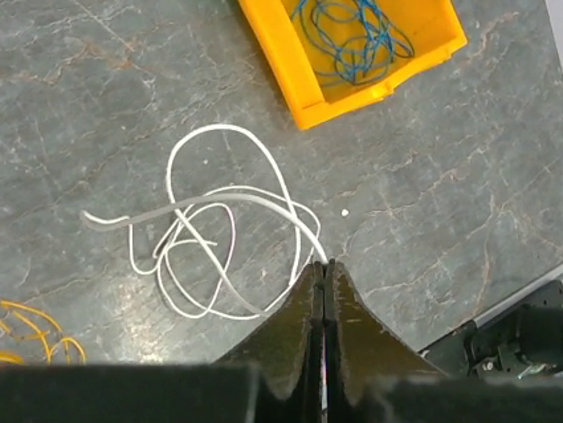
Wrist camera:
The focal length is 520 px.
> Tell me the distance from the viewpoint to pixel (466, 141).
0.568 m
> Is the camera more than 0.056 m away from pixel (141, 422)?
no
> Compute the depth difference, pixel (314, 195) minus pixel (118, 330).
0.097 m
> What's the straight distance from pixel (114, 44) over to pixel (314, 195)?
0.193 m
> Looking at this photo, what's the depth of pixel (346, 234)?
0.460 m
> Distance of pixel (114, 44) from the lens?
0.370 m
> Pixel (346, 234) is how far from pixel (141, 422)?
0.433 m
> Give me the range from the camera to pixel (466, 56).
0.588 m
